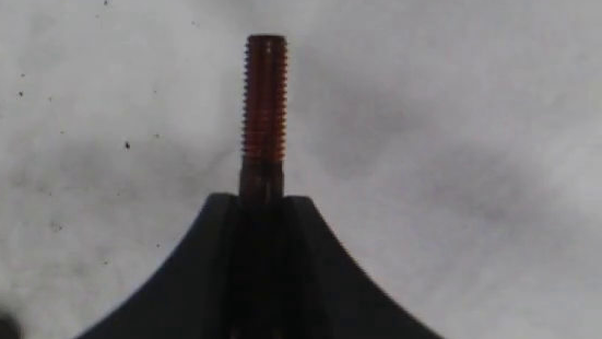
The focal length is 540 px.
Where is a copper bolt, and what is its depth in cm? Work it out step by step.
Location: (266, 59)
Opposite edges: (260, 204), (268, 35)
Span in pixels = sqrt((268 - 260)**2 + (204 - 35)**2) = 169 px
Real span ~ 3.4 cm
Depth = focal length * real span / span in pixels = 540 * 3.4 / 169 = 10.9 cm
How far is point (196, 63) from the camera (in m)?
0.161
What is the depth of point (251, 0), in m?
0.152
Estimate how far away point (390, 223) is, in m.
0.151
